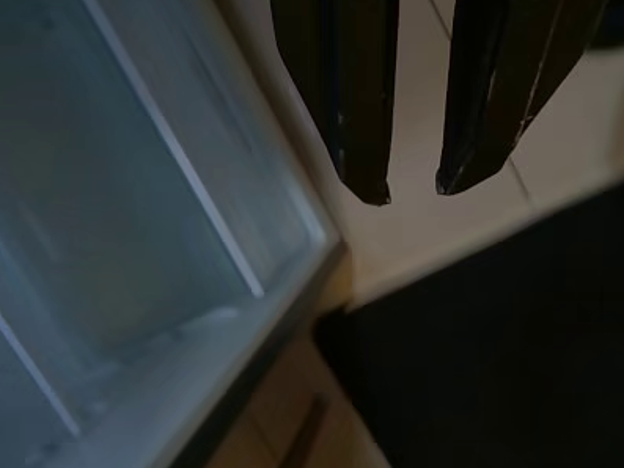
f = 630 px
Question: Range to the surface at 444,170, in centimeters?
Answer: Roughly 9.8 centimeters.

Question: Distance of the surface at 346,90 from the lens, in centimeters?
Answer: Roughly 7.8 centimeters.

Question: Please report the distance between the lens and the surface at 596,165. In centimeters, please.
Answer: Roughly 77.9 centimeters.

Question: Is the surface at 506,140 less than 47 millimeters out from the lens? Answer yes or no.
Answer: No.

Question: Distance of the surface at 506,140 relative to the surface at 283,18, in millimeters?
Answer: Roughly 34 millimeters.

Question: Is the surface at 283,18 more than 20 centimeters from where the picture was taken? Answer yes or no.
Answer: No.

